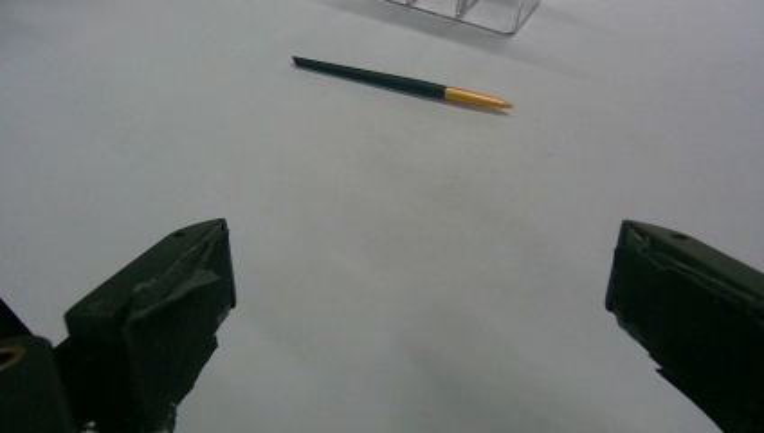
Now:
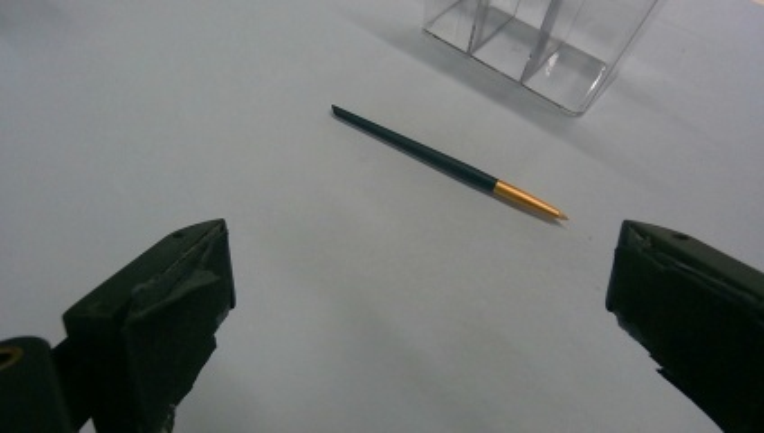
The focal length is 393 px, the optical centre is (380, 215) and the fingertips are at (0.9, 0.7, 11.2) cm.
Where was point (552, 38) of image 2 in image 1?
out of view
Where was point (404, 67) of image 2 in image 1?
[353, 23]
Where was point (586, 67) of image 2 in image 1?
[511, 0]
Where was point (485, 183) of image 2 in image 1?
[435, 93]
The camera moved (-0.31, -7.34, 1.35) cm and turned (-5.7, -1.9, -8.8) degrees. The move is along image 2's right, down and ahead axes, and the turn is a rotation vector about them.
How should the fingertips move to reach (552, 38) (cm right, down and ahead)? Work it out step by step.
Same point in image 1: out of view, so can't triangulate
Estimated depth ≈ 24.5 cm
Right of the camera = (x − centre x) × depth ÷ focal length = (552 − 380) × 24.5 ÷ 393 = 10.7 cm
Down from the camera = (y − centre y) × depth ÷ focal length = (38 − 215) × 24.5 ÷ 393 = -11.0 cm
Offset = (right, down, depth) − fingertips = (10.7, -11.0, 24.5) − (0.9, 0.7, 11.2) = (9.8, -11.7, 13.3) cm
Would closing now pinch that exact spot? no
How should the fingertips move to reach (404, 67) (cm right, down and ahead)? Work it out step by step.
Same point in image 1: (353, 23)
Lens distortion: small
With the camera's turn undone = (353, 23) rotated by (5.7, 1.9, 8.8) degrees = (399, -29)
Parallax in y = -29 − 67 = -96 px
Pixels from centre = -29 − 215 = -244 px
Depth = (focal length × move down − pixels from centre × move ahead) ÷ parallax = (393 × (-7.34) − (-244) × 1.35) ÷ (-96) = (-2884.62 − (-329.4)) ÷ (-96) = -2555.22 ÷ (-96) = 26.6 cm
Right of the camera = (x − centre x) × depth ÷ focal length = (404 − 380) × 26.6 ÷ 393 = 1.6 cm
Down from the camera = (y − centre y) × depth ÷ focal length = (67 − 215) × 26.6 ÷ 393 = -10.0 cm
Offset = (right, down, depth) − fingertips = (1.6, -10.0, 26.6) − (0.9, 0.7, 11.2) = (0.7, -10.7, 15.4) cm
Would closing now pinch that exact spot? no
